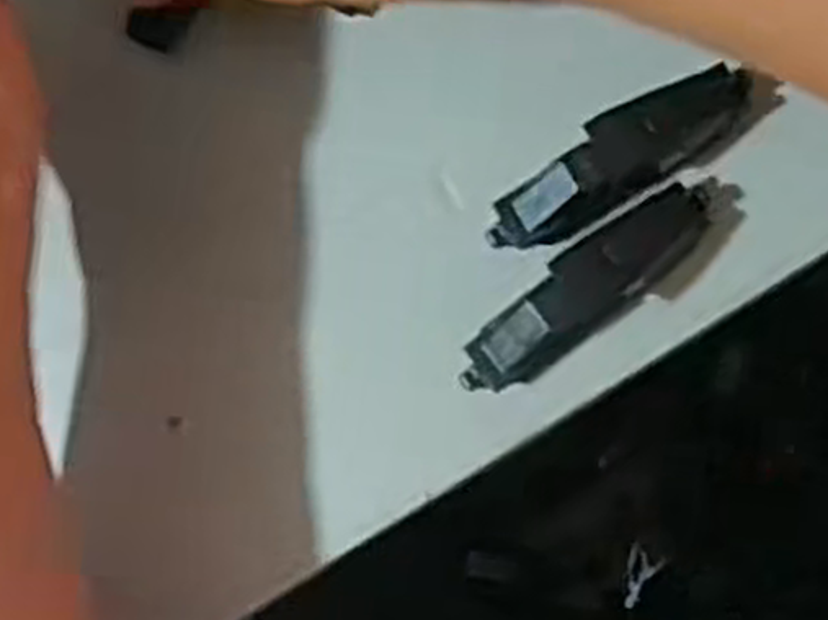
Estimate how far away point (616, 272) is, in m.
0.343
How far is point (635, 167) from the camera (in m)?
0.346
